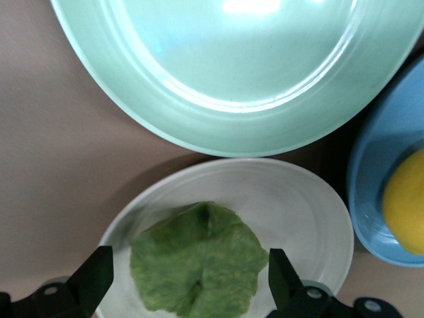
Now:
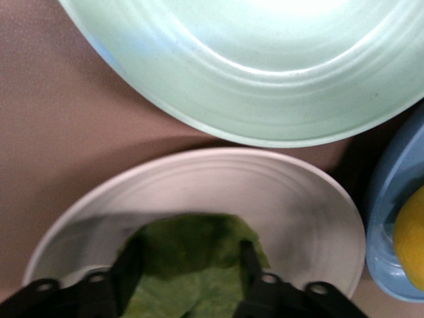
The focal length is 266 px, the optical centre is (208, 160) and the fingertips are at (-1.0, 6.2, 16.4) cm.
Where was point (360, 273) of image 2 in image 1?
[353, 246]
